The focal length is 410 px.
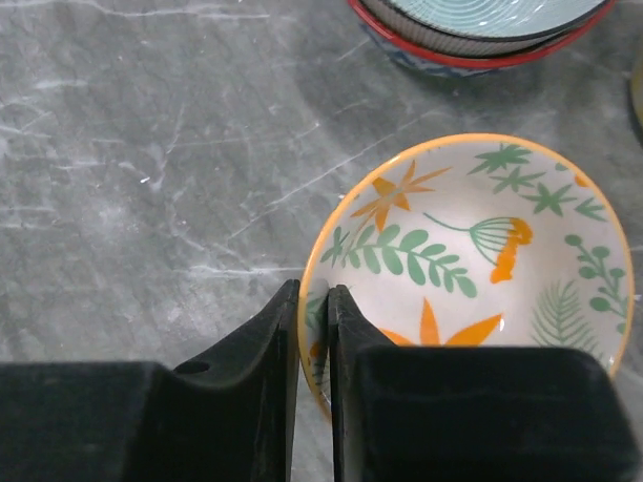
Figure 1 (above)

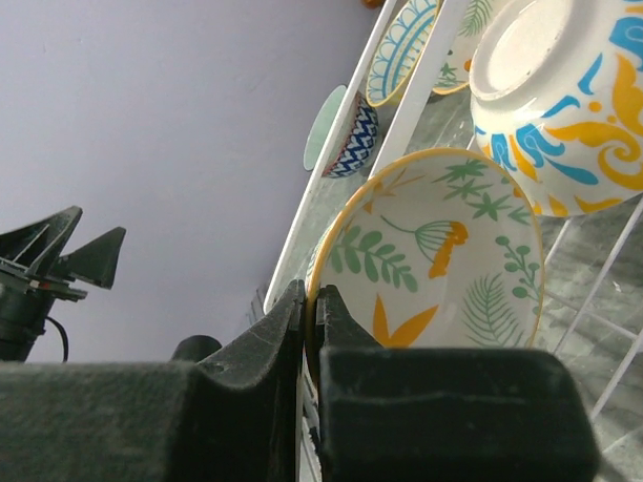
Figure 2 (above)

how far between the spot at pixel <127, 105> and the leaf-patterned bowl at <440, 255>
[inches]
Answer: 25.9 inches.
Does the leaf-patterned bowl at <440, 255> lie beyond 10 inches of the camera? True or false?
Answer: False.
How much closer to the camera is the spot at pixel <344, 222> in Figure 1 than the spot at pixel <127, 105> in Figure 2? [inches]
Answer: 21.5 inches.
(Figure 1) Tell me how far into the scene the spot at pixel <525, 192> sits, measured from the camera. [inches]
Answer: 5.8 inches.
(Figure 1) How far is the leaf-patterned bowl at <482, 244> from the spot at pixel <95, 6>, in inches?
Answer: 8.9 inches.
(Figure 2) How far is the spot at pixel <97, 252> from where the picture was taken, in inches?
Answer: 20.5 inches.
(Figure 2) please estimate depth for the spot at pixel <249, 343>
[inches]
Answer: 3.6 inches.
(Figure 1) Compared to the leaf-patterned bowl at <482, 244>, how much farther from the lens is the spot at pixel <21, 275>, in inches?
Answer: 1.6 inches.
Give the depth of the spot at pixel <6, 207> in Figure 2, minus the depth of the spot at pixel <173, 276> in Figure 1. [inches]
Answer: 18.5 inches.
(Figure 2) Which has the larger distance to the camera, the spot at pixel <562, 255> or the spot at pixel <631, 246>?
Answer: The spot at pixel <562, 255>.
